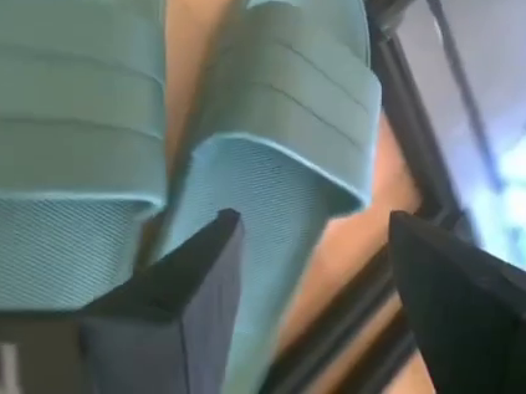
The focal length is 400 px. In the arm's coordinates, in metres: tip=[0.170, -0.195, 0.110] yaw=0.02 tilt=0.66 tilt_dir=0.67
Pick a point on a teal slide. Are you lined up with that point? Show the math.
Teal slide: at (281, 132)
Going straight down, the gripper lands at: (184, 211)
Offset right in the image ≈ 0.031 m
Offset up in the image ≈ 0.036 m
Image right, in the arm's axes = (cos(yaw), sin(yaw)) = (cos(0.02), sin(0.02)) = (1.000, 0.020)
Image up, in the arm's axes = (-sin(yaw), cos(yaw)) = (-0.020, 1.000)
Move = offset right × image right + offset up × image up = 0.031 × (1.000, 0.020) + 0.036 × (-0.020, 1.000) = (0.030, 0.037) m
Goal = tip + move = (0.170, -0.195) + (0.030, 0.037) = (0.200, -0.158) m
Length of the move = √(0.030² + 0.037²) = 0.048 m
Lined up (within 0.02 m)? 0.048 ≥ 0.02, so no
